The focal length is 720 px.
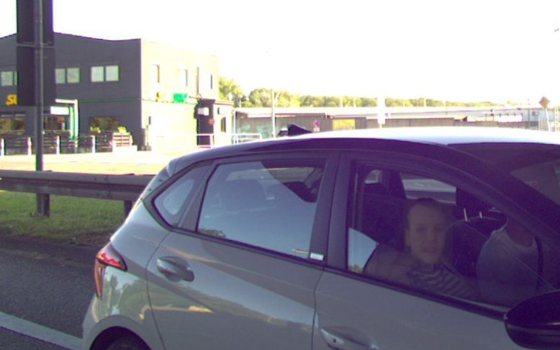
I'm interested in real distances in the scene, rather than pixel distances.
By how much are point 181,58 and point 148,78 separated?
428cm

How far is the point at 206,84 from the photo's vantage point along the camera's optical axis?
5785cm

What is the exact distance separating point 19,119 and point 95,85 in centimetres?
809

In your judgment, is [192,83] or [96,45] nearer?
[96,45]

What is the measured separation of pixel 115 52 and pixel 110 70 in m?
1.31

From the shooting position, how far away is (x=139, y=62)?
49.1 metres

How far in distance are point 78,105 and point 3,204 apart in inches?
1517

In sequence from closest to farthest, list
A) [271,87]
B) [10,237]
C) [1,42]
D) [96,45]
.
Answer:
[10,237], [96,45], [1,42], [271,87]

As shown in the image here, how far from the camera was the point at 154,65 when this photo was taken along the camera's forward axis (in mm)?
50130

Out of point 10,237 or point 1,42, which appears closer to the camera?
point 10,237

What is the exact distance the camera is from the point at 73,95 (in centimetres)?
5106

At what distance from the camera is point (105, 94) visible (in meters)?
49.9

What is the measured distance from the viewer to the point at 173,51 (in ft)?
171

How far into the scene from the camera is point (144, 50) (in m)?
49.2

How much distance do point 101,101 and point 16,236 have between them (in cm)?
4192

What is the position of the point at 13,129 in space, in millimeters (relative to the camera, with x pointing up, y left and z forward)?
(3341, 18685, 53690)

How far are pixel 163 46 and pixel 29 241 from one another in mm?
42729

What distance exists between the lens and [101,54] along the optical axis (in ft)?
165

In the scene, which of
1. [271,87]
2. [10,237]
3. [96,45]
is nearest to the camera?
[10,237]

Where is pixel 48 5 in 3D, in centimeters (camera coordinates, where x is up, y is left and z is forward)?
(261, 359, 1163)

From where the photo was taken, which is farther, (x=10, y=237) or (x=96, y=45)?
(x=96, y=45)

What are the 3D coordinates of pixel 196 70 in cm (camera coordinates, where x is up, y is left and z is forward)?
(784, 618, 5526)

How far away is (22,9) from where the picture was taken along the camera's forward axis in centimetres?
1137
